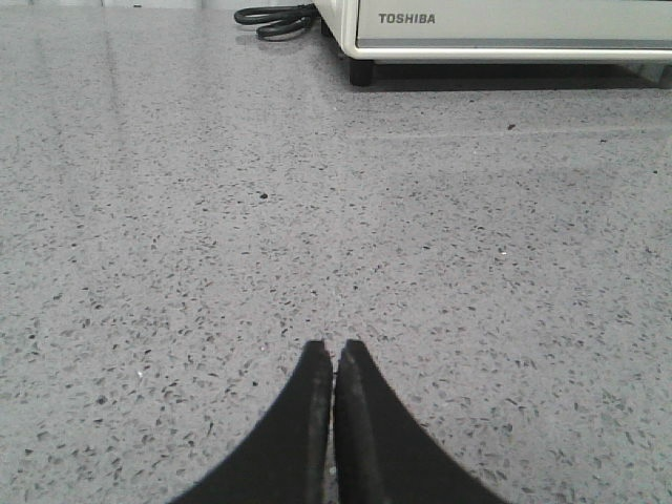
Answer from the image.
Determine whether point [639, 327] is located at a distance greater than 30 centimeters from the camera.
no
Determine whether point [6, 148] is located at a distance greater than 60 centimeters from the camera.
no
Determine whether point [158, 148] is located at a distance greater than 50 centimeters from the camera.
no
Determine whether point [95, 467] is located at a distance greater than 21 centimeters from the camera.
no
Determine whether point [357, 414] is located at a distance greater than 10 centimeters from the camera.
no
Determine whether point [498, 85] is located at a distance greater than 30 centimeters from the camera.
yes
